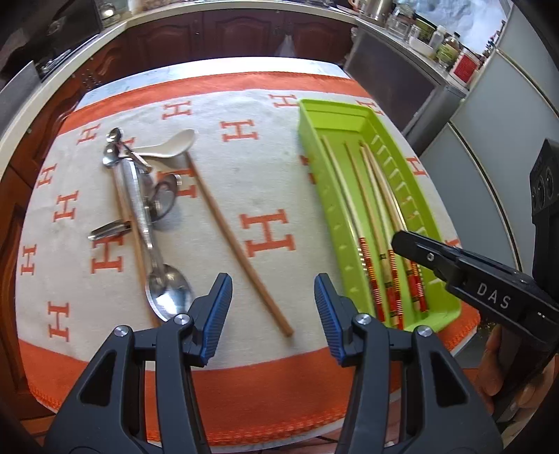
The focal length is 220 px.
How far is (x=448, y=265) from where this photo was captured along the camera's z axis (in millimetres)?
85

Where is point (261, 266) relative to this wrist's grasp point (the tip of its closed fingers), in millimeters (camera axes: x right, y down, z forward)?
(-11, 8, 61)

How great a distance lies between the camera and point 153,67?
70.8 cm

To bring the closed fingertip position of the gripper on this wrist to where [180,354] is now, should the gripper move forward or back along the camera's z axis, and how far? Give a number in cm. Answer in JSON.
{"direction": "back", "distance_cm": 7.4}

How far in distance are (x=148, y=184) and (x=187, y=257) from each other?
96 mm

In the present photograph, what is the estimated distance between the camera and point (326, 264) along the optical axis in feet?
0.655

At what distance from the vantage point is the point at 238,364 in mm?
149

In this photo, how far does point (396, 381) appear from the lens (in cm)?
14.9

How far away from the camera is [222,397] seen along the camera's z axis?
0.132m

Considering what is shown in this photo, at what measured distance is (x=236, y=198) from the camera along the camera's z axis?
0.720 ft

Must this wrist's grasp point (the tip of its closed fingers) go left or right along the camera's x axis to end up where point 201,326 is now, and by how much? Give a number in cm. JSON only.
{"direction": "left", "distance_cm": 2.8}

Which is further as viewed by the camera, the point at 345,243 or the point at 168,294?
the point at 345,243

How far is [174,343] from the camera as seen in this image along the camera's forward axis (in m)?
0.061

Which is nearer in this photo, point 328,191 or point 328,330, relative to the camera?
point 328,330

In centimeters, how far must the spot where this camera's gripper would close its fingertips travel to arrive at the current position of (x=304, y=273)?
7.1

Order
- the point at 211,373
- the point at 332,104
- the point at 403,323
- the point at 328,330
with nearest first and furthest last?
the point at 328,330, the point at 211,373, the point at 403,323, the point at 332,104

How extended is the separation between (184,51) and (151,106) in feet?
2.442

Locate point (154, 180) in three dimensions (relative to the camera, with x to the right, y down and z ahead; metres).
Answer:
(-0.136, -0.045, 0.217)

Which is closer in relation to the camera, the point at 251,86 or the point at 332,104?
the point at 332,104

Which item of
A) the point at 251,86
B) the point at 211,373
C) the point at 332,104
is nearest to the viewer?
the point at 211,373

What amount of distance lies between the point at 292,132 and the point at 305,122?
1.60 inches

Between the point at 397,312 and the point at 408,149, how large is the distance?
276 millimetres

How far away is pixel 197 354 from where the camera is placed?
0.203ft

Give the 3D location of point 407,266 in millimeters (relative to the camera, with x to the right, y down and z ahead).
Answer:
(149, 52, 202)

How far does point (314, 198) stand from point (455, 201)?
0.567m

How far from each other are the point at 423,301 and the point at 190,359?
23.3 cm

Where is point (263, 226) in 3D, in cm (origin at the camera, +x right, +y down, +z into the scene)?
(-1.0, 0.7, 21.0)
